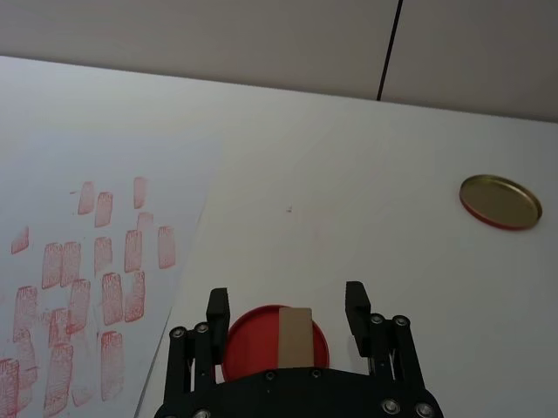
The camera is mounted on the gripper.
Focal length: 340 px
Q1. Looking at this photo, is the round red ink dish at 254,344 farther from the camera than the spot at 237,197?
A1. No

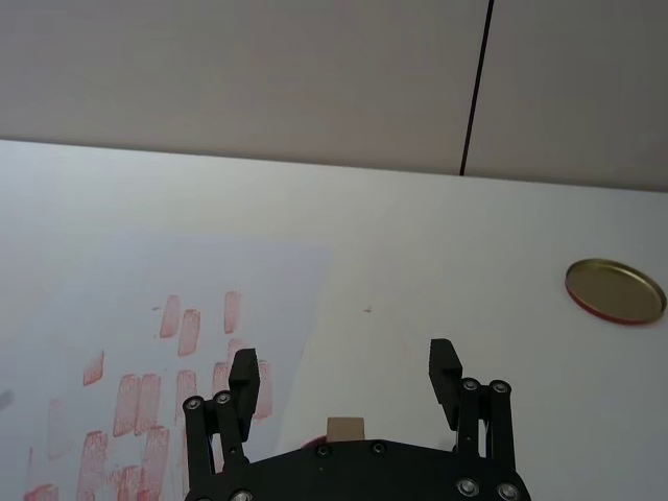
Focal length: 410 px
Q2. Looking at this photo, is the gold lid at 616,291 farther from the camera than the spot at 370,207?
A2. No

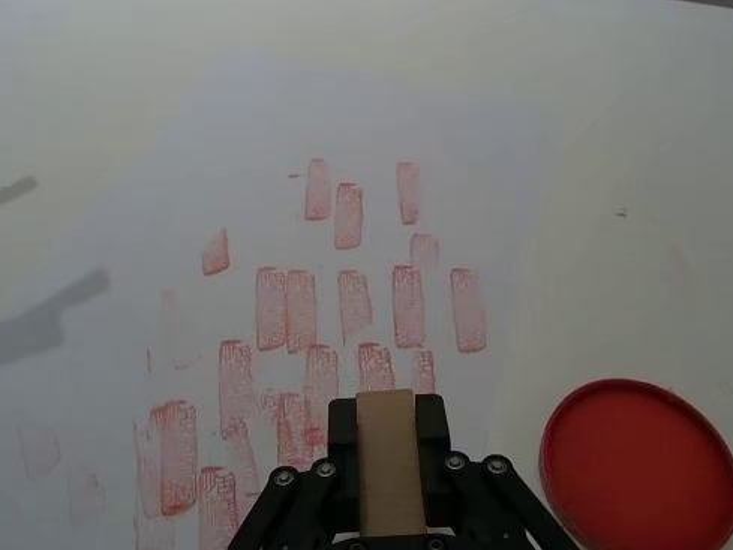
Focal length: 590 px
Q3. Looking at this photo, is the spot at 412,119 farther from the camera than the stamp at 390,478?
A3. Yes

